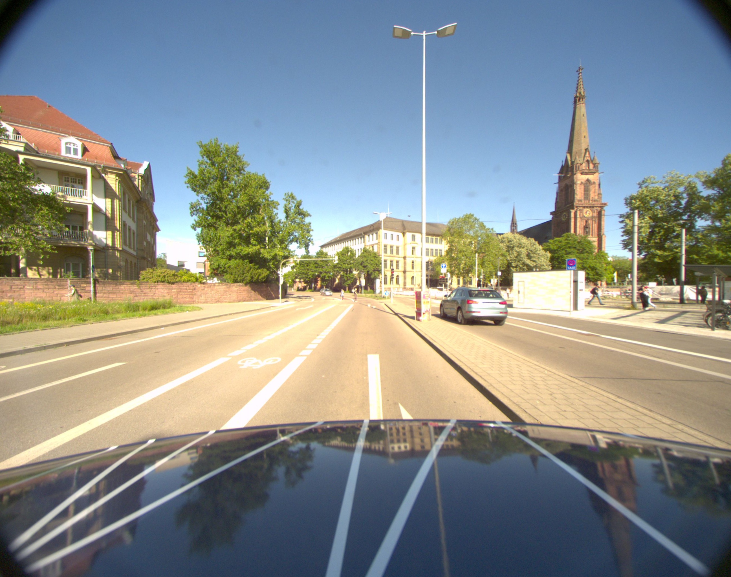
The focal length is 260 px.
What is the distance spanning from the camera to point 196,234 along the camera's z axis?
3407 centimetres

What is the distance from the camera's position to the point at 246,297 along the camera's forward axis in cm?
3136

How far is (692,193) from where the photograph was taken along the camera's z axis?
4009cm

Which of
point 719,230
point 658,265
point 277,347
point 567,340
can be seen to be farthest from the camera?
point 658,265

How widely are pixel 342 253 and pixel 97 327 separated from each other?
70145mm

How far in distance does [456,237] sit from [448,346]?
62940 mm

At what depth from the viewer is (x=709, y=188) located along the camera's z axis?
3886cm

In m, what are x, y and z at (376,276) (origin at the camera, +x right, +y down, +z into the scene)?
(2.41, -3.87, 67.75)

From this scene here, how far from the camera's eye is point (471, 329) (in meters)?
10.2

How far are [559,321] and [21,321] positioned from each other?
24.4m

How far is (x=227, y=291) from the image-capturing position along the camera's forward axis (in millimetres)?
28807

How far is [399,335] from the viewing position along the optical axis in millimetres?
9096

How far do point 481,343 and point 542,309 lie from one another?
1456 centimetres

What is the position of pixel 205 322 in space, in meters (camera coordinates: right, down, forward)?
(-9.05, 1.74, 14.38)

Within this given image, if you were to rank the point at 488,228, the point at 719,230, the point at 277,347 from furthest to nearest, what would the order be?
the point at 488,228, the point at 719,230, the point at 277,347

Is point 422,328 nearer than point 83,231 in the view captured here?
Yes

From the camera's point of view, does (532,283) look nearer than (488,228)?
Yes

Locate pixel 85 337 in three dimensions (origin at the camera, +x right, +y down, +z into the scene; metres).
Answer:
(-10.24, 1.67, 9.33)

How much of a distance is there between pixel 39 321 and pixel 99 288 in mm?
11847

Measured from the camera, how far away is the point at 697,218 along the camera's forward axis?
40.4 meters

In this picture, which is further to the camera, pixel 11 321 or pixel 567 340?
pixel 11 321

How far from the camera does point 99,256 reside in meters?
29.1

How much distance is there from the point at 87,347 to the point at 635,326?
69.4 feet
